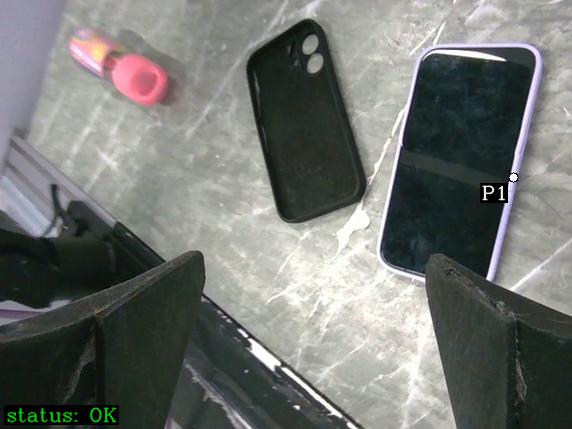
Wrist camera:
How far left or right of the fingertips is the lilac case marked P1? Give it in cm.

11.2 cm to the right

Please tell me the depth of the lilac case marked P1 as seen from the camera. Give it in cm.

22.3 cm

